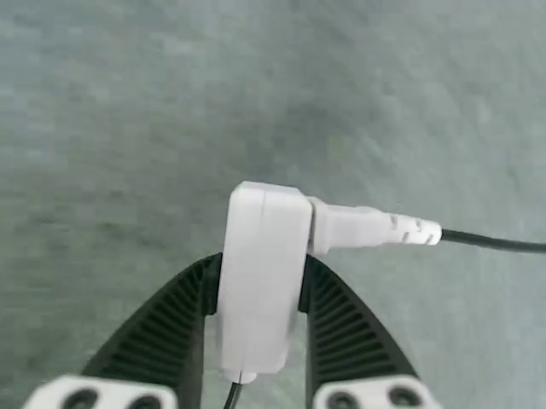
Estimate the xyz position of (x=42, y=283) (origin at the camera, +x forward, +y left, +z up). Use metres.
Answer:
(0.192, 0.119, -0.039)

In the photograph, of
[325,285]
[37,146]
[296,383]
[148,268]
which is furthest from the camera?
[296,383]

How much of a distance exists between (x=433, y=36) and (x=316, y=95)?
0.343 feet

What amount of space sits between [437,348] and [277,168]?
0.627 feet

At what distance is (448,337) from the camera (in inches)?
11.85

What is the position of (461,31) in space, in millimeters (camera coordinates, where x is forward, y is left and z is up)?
(283, -132, 127)

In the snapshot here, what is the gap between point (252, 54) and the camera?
224 millimetres

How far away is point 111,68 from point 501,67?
0.920ft

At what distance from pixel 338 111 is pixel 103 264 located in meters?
0.166

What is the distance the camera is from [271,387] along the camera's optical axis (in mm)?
244

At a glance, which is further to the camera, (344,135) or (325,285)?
(344,135)

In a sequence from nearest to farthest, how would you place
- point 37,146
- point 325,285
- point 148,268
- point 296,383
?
1. point 325,285
2. point 37,146
3. point 148,268
4. point 296,383

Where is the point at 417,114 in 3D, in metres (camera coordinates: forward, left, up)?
(0.273, -0.097, 0.064)

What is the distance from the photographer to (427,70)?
0.274m

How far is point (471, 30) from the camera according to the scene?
0.286 meters

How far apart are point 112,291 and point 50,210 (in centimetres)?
5.2

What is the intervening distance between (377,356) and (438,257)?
22.7cm

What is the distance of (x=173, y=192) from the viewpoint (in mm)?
213

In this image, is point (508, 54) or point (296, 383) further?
point (508, 54)

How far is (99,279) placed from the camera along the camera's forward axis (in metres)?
0.202

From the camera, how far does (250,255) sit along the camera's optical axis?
117 millimetres

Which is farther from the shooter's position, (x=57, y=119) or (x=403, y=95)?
(x=403, y=95)

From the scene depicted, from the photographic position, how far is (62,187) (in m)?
0.192
